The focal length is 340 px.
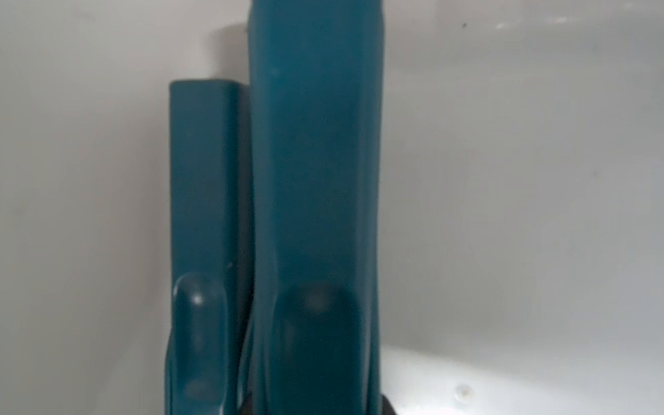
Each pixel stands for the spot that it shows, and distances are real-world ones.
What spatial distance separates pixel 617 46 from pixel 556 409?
94 mm

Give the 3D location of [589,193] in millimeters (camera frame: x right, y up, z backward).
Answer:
(68, 3, -95)

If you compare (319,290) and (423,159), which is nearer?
(319,290)

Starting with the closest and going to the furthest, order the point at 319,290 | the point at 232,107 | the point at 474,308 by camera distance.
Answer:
the point at 319,290
the point at 232,107
the point at 474,308

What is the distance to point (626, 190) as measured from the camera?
0.09 m

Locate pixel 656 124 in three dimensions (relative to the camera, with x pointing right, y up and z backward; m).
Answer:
(0.081, 0.019, -0.090)

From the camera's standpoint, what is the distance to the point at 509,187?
0.328 ft

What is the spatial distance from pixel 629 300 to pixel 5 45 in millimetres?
157

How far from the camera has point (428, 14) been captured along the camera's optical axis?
3.90 inches

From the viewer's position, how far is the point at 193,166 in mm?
88

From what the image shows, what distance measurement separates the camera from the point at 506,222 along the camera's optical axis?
10.1cm

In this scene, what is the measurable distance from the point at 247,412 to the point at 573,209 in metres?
0.10

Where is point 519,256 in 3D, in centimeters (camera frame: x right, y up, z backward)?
(5.4, -1.3, -10.2)

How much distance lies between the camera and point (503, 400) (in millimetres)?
107

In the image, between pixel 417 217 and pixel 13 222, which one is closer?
pixel 13 222

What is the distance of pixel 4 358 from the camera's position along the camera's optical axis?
73 mm

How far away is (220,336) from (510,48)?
0.351 feet

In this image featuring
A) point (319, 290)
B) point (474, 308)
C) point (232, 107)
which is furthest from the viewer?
point (474, 308)

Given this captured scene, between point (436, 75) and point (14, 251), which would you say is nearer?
point (14, 251)

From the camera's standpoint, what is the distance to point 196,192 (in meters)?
0.09

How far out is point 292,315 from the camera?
62mm

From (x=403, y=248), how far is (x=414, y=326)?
24 mm

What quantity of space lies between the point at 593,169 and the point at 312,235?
82 mm
